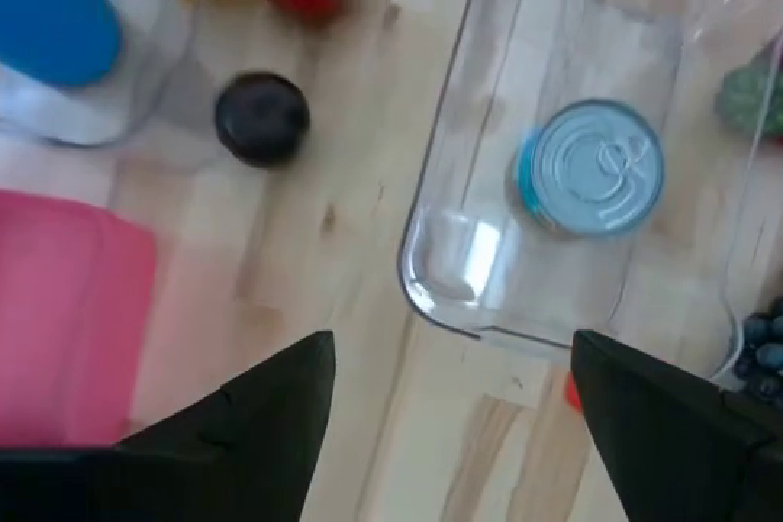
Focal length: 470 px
(1) What two moves in the plane perpendicular to the gripper's axis would put the TCP in line with the tin can at <589, 166>?
Solution: right 10cm / up 1cm
(2) Give the along-axis distance from the fingertip plane to the tin can at <589, 166>.
Solution: 20cm
